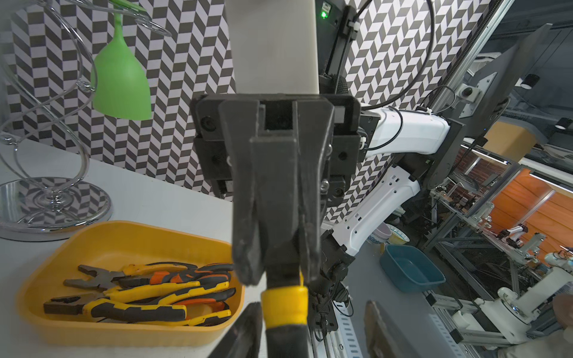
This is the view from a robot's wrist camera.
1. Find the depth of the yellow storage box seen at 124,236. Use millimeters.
Roughly 352 millimeters from the viewpoint.
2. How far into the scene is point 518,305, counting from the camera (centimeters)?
Maybe 70.7 centimeters.
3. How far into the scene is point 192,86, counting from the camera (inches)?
19.9 inches, roughly.
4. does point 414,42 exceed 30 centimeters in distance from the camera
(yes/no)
Yes.
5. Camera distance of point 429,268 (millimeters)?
I'd say 759 millimeters.
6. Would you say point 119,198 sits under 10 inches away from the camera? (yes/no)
No.
